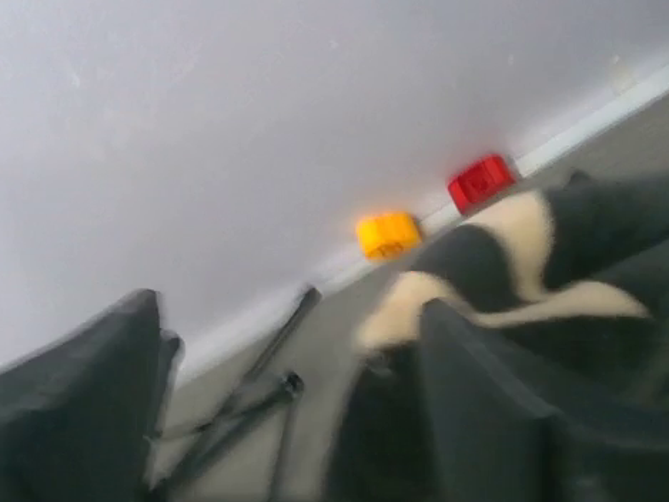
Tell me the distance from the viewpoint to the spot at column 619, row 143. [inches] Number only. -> 22.0
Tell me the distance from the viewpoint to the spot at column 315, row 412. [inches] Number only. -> 26.4
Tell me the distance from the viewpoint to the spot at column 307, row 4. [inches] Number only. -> 16.1
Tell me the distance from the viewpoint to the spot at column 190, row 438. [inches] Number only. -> 29.1
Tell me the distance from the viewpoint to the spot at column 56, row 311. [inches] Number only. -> 25.5
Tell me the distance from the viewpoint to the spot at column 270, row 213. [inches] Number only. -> 23.6
